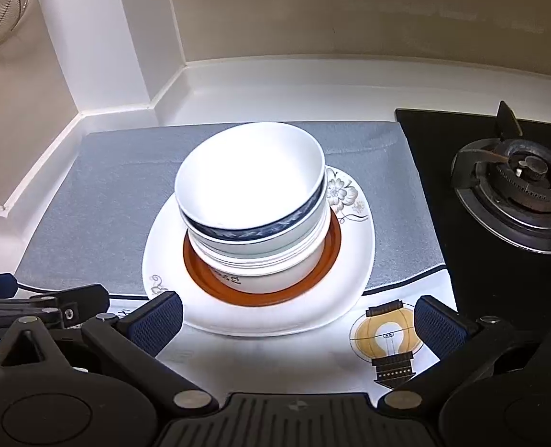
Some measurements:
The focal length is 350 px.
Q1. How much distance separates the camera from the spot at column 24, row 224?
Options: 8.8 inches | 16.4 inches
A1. 16.4 inches

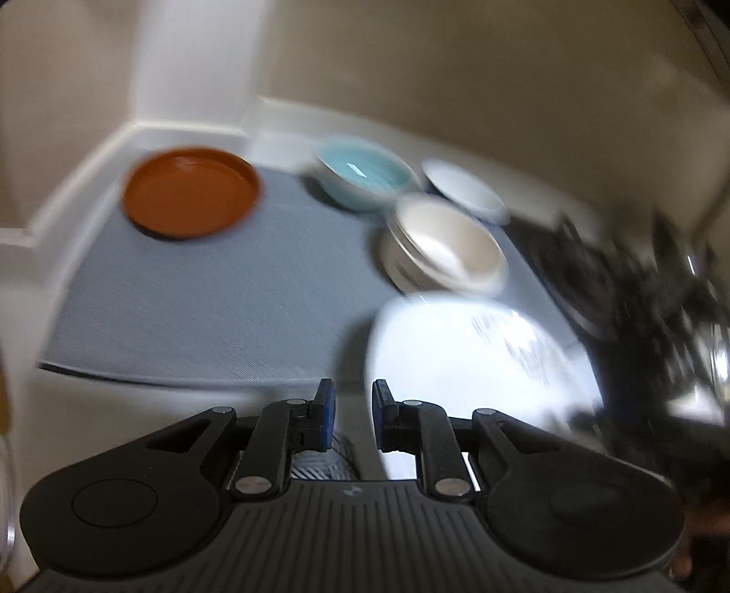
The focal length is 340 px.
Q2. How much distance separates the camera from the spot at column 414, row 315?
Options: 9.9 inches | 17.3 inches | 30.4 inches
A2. 9.9 inches

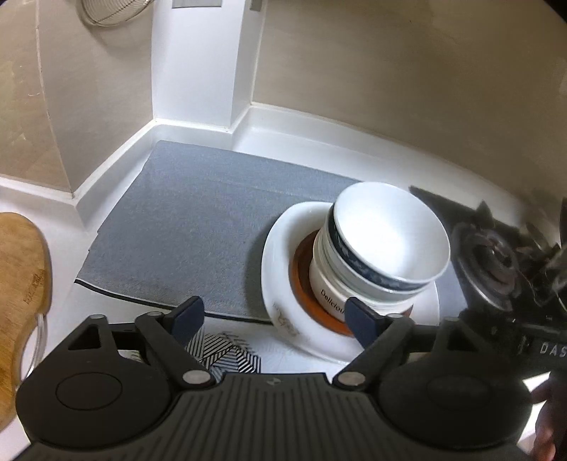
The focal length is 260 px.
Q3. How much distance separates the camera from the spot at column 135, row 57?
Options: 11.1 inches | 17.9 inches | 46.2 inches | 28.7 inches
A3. 11.1 inches

